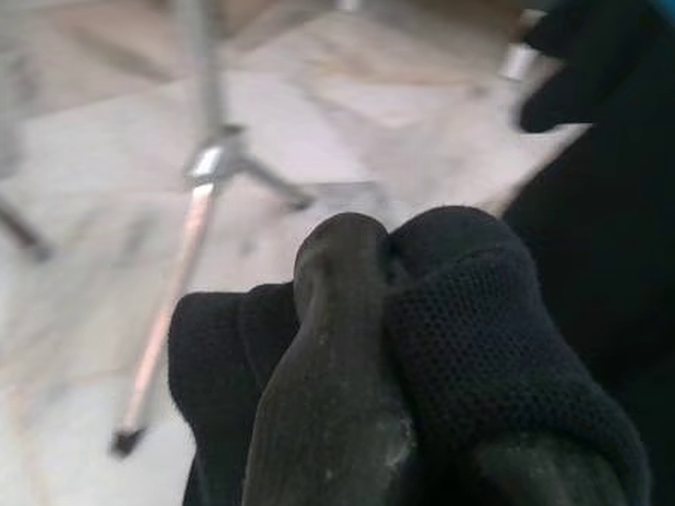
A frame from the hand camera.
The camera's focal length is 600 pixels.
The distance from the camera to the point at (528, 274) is 7.4 cm.
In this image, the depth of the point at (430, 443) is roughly 6.3 cm.
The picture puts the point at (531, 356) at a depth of 6.3 cm.
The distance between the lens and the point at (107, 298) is 82.9 cm.
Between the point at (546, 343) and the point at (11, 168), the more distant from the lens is the point at (11, 168).
